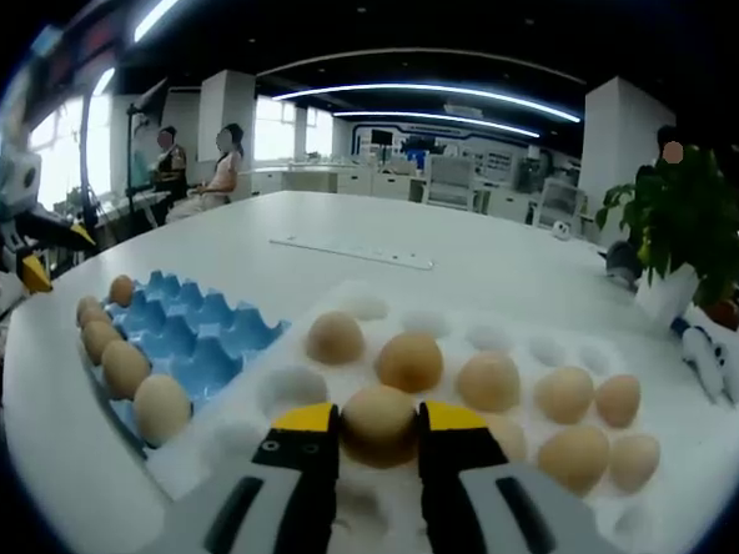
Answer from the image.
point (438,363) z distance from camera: 0.141 metres
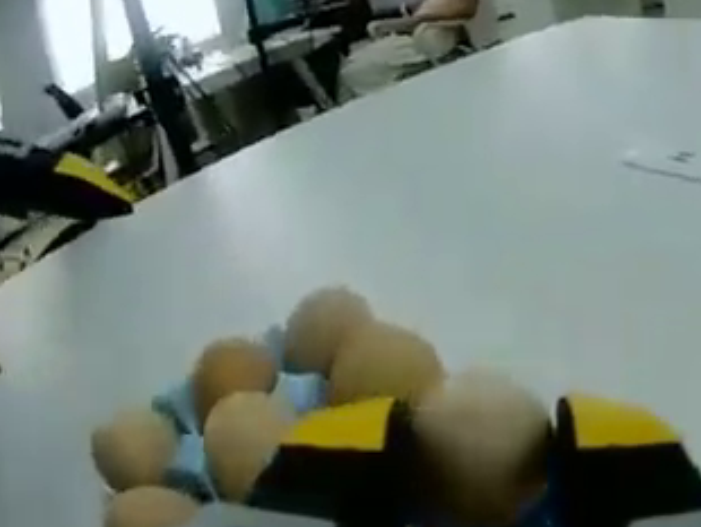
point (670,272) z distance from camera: 0.199 metres
